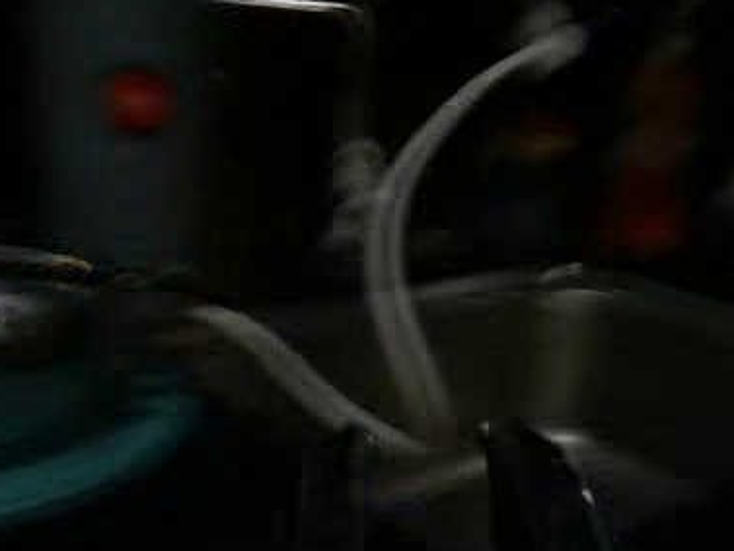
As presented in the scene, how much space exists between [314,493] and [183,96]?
545 mm

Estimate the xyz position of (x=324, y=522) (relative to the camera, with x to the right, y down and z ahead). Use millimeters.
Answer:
(-5, 27, 84)

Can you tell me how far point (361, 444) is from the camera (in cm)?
9.5

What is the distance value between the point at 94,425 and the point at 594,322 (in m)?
0.50

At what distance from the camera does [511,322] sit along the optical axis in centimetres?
73.5

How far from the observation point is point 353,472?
9.0 cm

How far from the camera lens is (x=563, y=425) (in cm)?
73.6

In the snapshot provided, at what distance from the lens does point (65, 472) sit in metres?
0.33

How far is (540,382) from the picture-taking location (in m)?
0.74

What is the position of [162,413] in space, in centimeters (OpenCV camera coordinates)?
(-10.3, 7.0, 39.7)

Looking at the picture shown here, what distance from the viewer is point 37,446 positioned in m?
0.34

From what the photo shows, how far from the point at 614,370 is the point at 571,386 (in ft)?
0.14

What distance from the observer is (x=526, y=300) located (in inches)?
28.79

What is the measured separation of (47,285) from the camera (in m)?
0.35

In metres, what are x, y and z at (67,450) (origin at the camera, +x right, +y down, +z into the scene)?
(-0.134, 0.078, 0.349)
